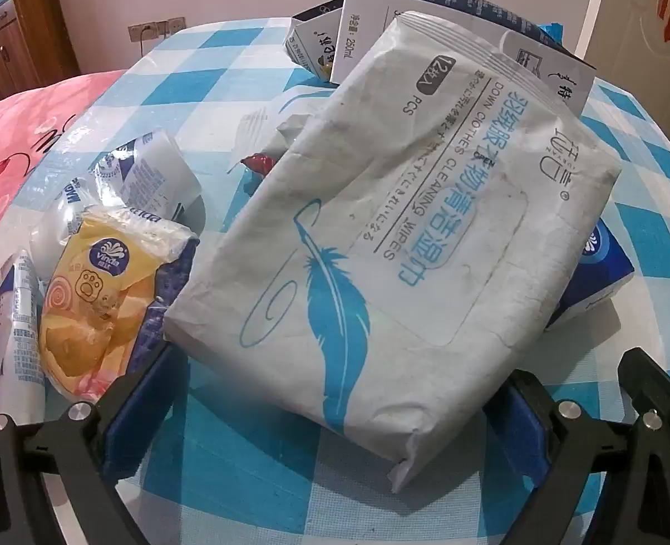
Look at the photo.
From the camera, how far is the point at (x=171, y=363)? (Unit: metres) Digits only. 0.096
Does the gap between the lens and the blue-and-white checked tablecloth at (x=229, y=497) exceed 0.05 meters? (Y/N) Y.
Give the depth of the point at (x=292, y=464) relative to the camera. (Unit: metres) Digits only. 0.095
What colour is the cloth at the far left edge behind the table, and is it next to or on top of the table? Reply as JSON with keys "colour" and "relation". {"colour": "pink", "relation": "next to"}
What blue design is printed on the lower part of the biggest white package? It has a blue feather with a curling line.
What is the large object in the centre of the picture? It is a white plastic package of wipes.
